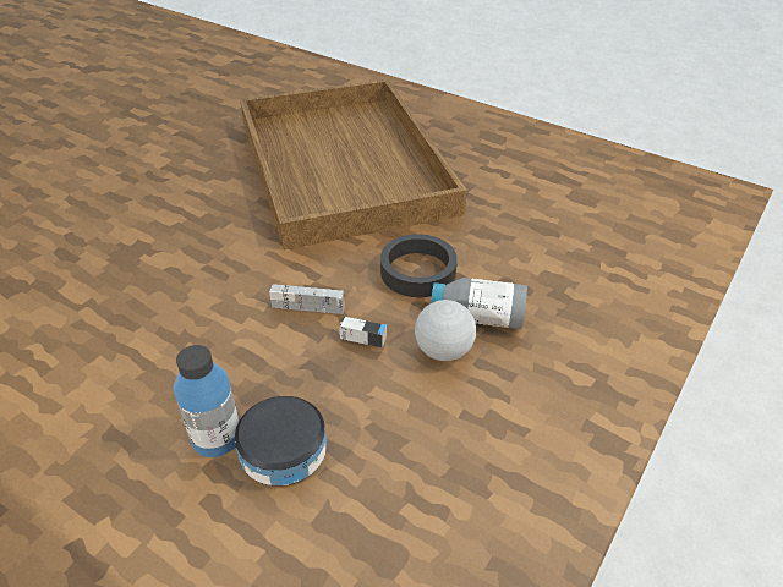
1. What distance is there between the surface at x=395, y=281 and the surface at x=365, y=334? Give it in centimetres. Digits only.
9.5
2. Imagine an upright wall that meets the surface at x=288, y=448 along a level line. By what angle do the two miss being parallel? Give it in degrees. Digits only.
90
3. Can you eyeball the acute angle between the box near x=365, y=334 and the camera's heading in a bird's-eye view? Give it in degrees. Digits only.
74
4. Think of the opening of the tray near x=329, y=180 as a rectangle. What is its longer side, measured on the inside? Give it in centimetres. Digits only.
34.3
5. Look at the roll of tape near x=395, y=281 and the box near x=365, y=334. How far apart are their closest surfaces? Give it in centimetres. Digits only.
7.5
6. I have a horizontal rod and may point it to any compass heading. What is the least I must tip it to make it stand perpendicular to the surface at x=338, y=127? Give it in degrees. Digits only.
90
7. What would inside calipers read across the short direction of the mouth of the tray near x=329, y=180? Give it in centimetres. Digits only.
24.0
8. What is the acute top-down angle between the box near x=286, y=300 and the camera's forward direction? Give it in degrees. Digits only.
83
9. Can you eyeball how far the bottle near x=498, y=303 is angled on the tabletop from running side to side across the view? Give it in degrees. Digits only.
11
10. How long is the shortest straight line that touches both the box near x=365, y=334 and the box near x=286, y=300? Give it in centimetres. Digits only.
2.5
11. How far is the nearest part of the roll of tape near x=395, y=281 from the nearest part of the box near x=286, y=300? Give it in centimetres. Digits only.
6.3
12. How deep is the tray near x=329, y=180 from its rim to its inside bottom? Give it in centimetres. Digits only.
3.4
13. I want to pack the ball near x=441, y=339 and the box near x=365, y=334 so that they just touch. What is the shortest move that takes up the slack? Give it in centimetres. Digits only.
3.5
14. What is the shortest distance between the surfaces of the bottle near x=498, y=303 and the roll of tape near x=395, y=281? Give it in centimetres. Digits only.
1.2
